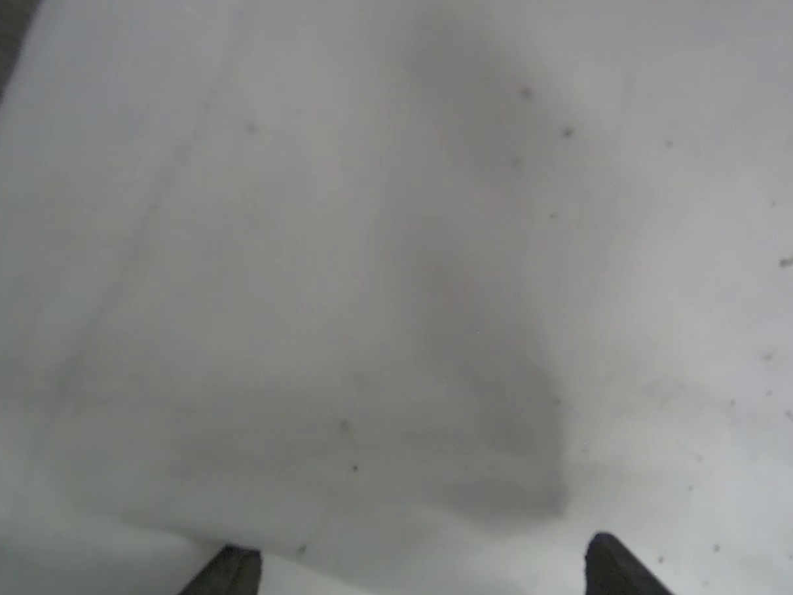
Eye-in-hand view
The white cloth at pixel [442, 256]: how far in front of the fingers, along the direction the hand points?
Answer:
23 millimeters.
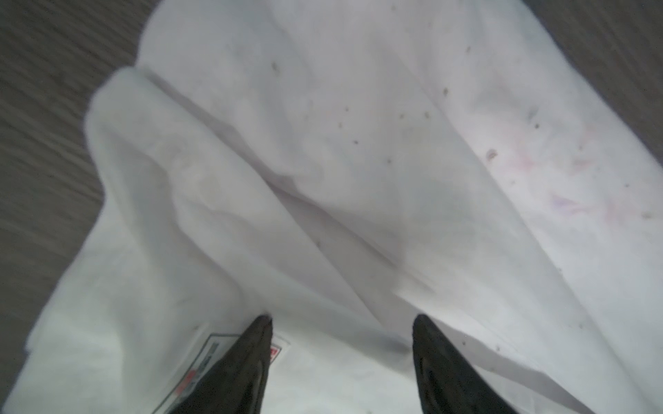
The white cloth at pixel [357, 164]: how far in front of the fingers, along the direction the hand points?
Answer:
34 millimeters.
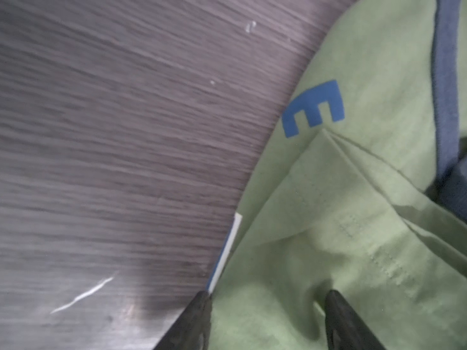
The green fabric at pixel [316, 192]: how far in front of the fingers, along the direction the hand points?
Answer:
22 millimeters.
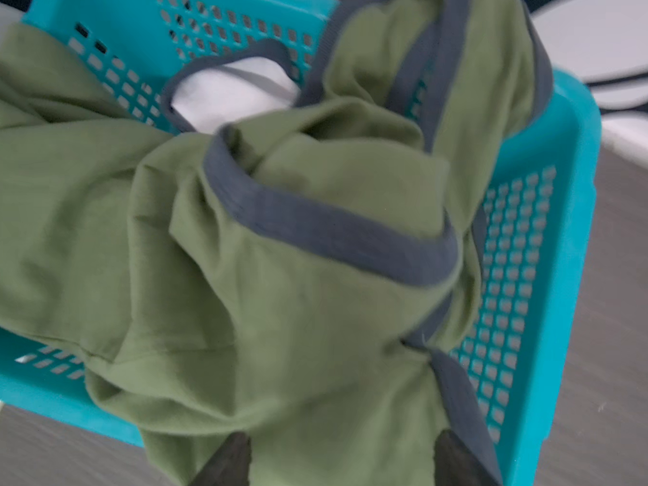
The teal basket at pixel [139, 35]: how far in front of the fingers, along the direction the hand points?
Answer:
234 millimeters.
